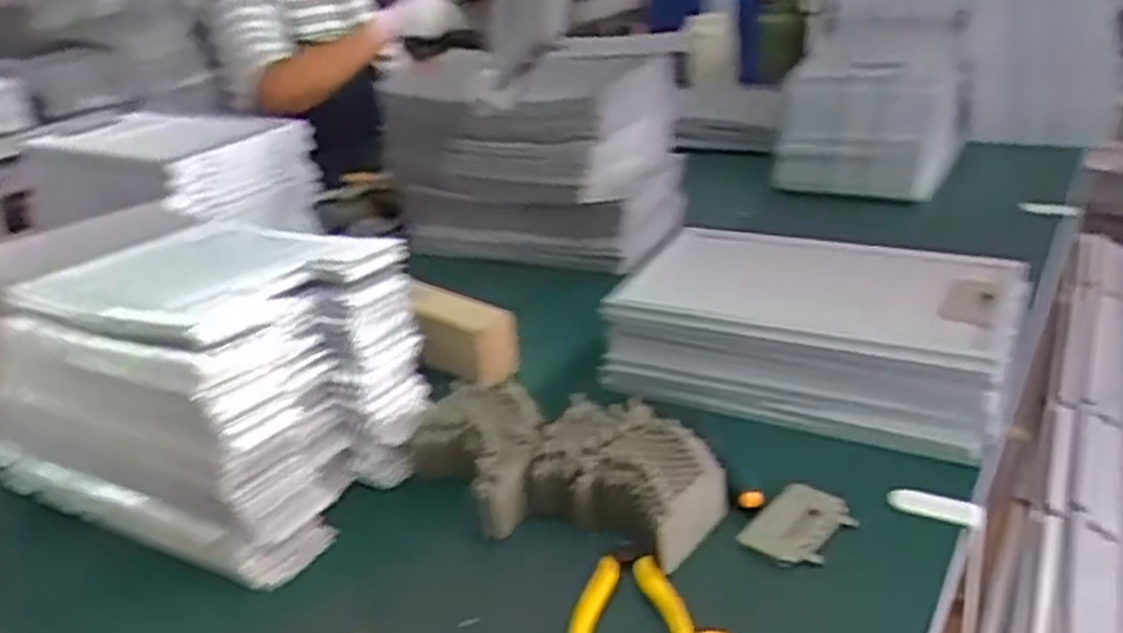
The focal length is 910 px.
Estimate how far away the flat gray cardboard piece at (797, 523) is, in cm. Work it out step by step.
Endpoints: (833, 494), (771, 559)
True size ≈ 6.6 cm
Apparent size = √((833 − 771)² + (559 − 494)²) = 90 px
Distance from the camera = focal length × true size ÷ apparent size = 910 × 6.6 ÷ 90 = 66.7 cm
